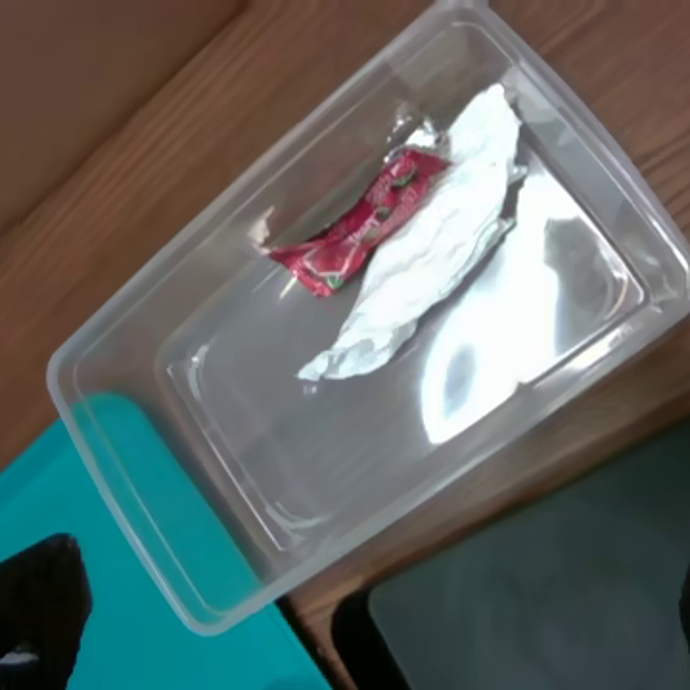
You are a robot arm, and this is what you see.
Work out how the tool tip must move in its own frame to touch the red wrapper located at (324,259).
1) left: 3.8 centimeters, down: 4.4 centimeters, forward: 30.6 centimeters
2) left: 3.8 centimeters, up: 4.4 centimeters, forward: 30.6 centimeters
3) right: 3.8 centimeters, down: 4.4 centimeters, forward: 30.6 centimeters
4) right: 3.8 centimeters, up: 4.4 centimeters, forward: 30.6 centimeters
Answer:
1) left: 3.8 centimeters, down: 4.4 centimeters, forward: 30.6 centimeters
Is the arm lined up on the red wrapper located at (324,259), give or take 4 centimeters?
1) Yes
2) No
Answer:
2) No
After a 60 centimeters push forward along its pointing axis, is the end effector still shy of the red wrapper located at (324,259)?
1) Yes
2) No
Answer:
2) No
